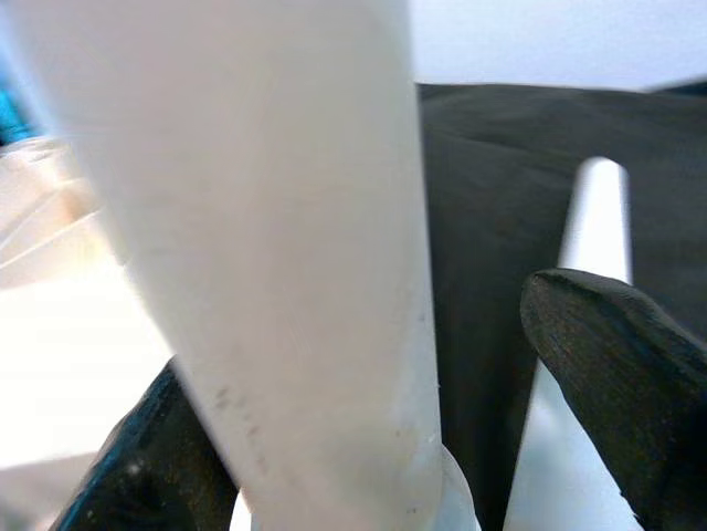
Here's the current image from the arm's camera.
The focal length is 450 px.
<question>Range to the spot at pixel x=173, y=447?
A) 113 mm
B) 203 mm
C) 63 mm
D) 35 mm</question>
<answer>C)</answer>
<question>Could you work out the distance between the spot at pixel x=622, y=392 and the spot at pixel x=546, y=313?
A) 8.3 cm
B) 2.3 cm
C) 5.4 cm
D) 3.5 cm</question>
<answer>B)</answer>
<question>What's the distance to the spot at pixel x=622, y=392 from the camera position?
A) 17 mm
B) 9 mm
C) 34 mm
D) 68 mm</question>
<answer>D)</answer>
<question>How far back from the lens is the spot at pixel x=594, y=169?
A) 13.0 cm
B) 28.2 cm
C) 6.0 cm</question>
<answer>B)</answer>
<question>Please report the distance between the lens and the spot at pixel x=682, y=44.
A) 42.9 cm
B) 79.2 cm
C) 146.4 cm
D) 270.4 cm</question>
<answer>A)</answer>
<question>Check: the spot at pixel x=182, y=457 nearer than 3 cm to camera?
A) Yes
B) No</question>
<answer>B)</answer>
